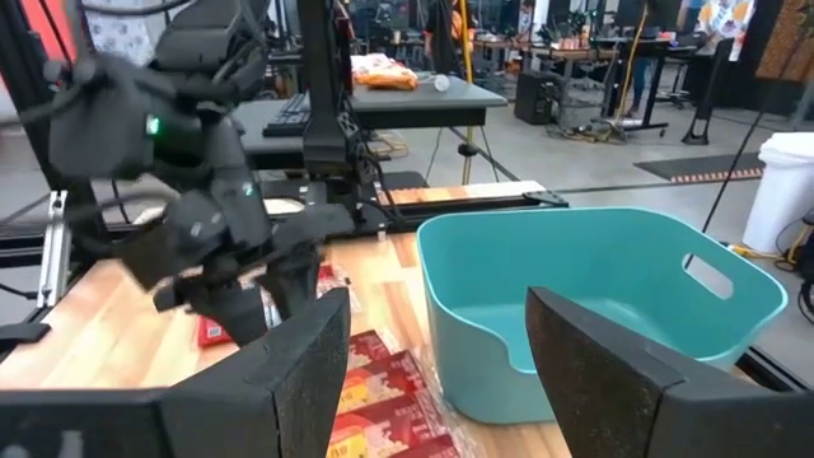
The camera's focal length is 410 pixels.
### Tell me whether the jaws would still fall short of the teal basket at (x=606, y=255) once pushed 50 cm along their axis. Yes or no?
no

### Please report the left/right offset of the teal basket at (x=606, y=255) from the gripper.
right by 21.9 cm

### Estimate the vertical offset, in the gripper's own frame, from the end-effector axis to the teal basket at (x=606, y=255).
down by 13.4 cm

